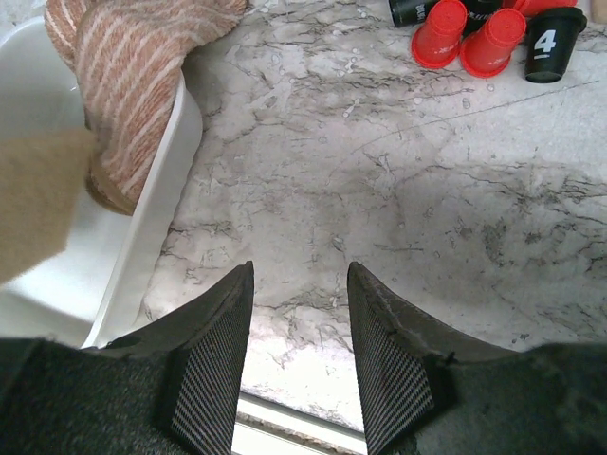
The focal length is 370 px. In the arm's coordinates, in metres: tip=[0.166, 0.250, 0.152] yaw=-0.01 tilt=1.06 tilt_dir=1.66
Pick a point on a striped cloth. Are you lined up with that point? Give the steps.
Striped cloth: at (125, 47)
Spot straight below the gripper: (330, 284)
Gap right in the image ≈ -0.126 m
Gap up in the image ≈ 0.155 m
Image right, in the arm's axes = (cos(yaw), sin(yaw)) = (cos(-0.01), sin(-0.01)) = (1.000, -0.010)
Image up, in the arm's axes = (-sin(yaw), cos(yaw)) = (0.010, 1.000)
Move = gap right × image right + gap up × image up = -0.126 × (1.000, -0.010) + 0.155 × (0.010, 1.000) = (-0.124, 0.156) m
Target = tip + move = (0.166, 0.250) + (-0.124, 0.156) = (0.042, 0.406) m
Distance to move = √((-0.124)² + 0.156²) = 0.199 m
Lined up (within 0.02 m)? 0.199 ≥ 0.02, so no
